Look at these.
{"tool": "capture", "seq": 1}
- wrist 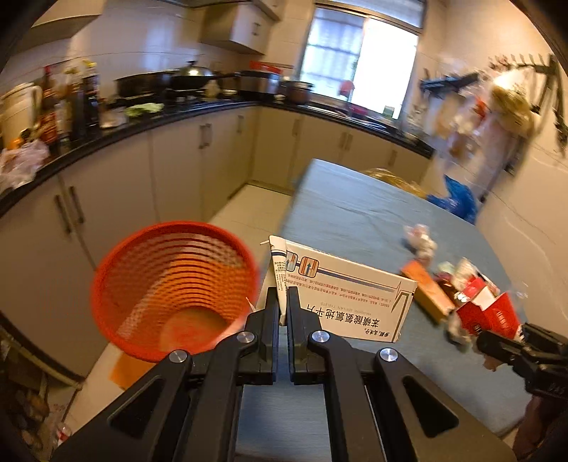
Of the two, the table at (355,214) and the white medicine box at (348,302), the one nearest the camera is the white medicine box.
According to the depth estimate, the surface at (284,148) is 1684 millimetres from the camera.
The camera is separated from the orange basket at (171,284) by 313 millimetres.
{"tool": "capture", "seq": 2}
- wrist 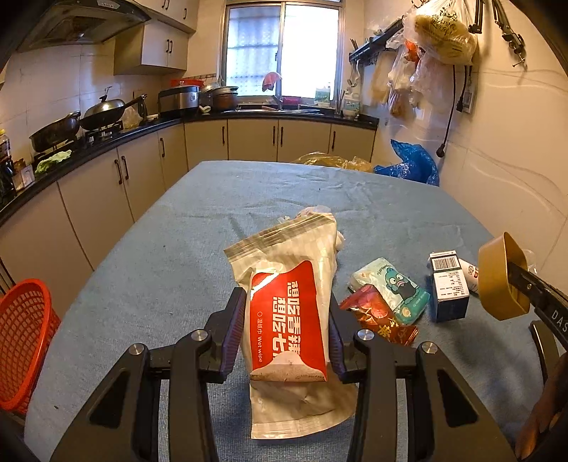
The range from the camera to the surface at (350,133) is 1388 millimetres.
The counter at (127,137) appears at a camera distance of 822 millimetres.
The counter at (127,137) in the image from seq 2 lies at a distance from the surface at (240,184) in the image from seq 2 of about 918 millimetres.
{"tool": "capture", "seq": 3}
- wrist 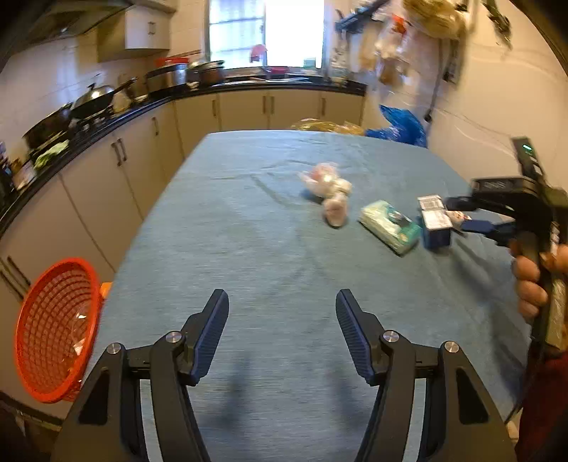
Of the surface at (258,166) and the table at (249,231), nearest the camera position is the table at (249,231).
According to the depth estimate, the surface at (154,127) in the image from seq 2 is 1032 millimetres from the camera.
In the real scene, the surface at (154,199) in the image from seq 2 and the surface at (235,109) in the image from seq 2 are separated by 1087 millimetres, point to point.
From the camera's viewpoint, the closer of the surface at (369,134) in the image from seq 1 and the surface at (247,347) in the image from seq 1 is the surface at (247,347) in the image from seq 1.
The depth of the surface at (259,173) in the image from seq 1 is 1875 millimetres.
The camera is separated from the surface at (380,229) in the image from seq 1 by 403 millimetres.
